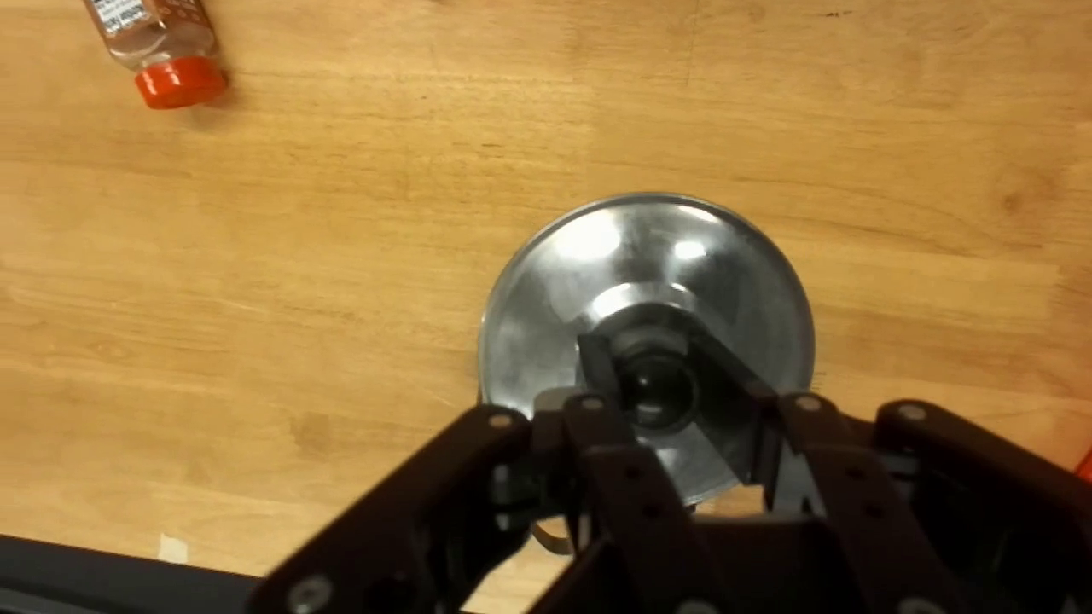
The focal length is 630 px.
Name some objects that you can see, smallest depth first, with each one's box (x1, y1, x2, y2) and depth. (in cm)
spice bottle: [84, 0, 226, 109], 34.2 cm
red object: [135, 56, 226, 109], 34.9 cm

